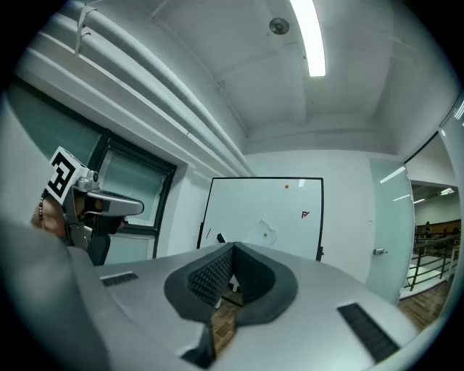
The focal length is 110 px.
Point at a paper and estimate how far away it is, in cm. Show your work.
Pixel: (262, 235)
Opposite edges: (251, 229), (271, 244)
Size in pixels = √((271 - 251)² + (244 - 229)²) = 25 px
Real size ≈ 21.9 cm
Depth = focal length × real size / size in pixels = 110 × 21.9 / 25 = 96.4 cm
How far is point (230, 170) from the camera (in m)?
1.803
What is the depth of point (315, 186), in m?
0.823
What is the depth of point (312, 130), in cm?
173.4
